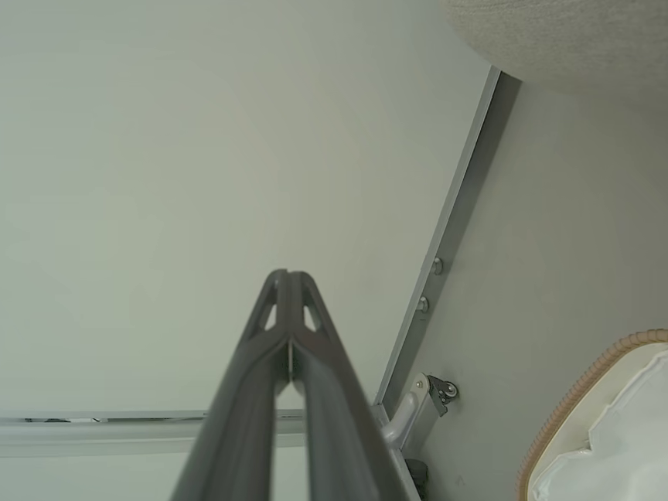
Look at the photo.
(1) How much farther from the viewer is the spot at pixel (x=431, y=355) than the spot at pixel (x=35, y=248)? A rough figure will do.
Solution: 32cm
(2) Check the photo: how much farther is the spot at pixel (x=479, y=482) than the spot at pixel (x=86, y=52)? A rough figure will do.
Solution: 24cm
(3) Can you tell how far the spot at pixel (x=487, y=376) is from the camera? A rough figure will do.
Solution: 73cm
(4) Is the spot at pixel (x=355, y=332) nearer to the point the photo was taken from than the spot at pixel (x=632, y=21)? Return a boolean.
Solution: false
(5) how far away is the spot at pixel (x=35, y=248) from the spot at pixel (x=355, y=332)
A rough figure will do.
Solution: 65cm
